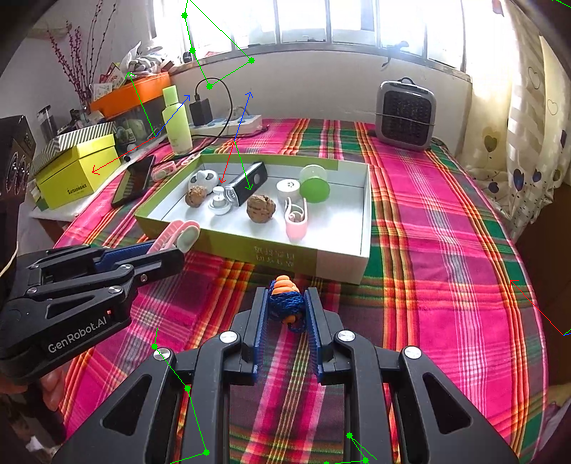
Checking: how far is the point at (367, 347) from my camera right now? 7.0 centimetres
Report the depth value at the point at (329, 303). 16.2 centimetres
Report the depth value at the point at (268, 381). 12.5 centimetres
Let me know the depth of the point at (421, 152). 35.7 centimetres
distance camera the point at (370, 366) 6.0 centimetres
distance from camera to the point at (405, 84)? 28.4 centimetres
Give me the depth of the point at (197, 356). 6.7 centimetres
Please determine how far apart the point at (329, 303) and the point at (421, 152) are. 38.7 centimetres
